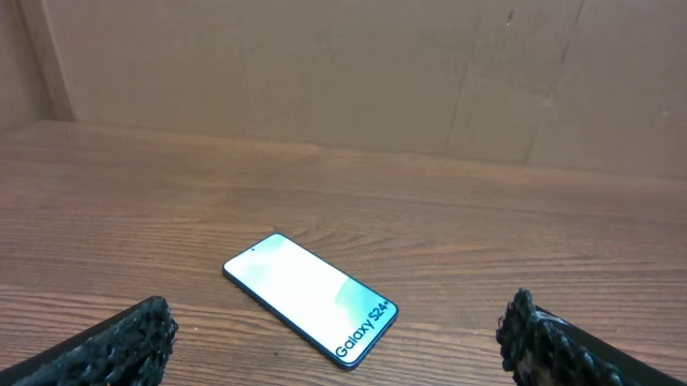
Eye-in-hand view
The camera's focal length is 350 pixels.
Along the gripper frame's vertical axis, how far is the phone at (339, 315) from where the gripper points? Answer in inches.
down 6
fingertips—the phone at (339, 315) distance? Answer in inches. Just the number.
8
